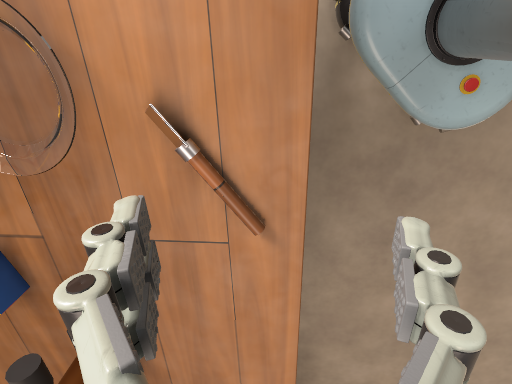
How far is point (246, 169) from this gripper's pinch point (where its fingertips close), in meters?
0.164

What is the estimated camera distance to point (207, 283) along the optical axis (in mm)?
381

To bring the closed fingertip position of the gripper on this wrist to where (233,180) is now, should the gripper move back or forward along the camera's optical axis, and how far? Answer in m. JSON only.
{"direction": "forward", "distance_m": 0.165}

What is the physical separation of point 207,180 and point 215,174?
1.0cm

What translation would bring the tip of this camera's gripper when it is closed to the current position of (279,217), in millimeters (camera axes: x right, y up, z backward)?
(19, -8, -181)

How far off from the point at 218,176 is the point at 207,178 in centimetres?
1.1

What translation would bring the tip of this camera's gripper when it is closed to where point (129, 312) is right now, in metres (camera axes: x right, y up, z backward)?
(-0.054, -0.025, 0.037)

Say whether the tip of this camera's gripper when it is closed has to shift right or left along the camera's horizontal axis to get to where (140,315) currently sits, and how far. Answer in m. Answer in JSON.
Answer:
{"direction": "left", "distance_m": 0.050}

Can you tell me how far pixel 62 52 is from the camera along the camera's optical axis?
265 mm

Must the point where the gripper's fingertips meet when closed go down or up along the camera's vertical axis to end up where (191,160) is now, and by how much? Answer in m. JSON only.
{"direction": "up", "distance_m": 0.051}

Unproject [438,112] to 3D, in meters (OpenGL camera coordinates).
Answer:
(0.483, 0.210, -0.766)

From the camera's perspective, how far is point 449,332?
79mm

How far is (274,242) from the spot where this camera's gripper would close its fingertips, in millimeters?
201

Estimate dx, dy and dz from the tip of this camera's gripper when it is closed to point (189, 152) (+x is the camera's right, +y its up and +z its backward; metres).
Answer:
(-0.071, 0.058, -0.134)

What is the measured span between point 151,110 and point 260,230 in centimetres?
16.3

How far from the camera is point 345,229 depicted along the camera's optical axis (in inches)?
49.60

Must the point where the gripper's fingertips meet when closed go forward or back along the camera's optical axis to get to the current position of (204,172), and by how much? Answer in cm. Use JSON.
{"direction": "forward", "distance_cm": 14.4}

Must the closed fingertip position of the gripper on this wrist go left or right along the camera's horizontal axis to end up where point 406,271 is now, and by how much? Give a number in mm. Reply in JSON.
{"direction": "right", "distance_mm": 46}

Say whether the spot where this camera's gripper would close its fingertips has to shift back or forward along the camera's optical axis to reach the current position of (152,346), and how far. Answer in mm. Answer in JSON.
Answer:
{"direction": "back", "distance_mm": 37}

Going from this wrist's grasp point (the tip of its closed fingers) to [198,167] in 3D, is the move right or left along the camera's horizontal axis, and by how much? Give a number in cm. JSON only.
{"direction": "left", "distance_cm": 6.4}
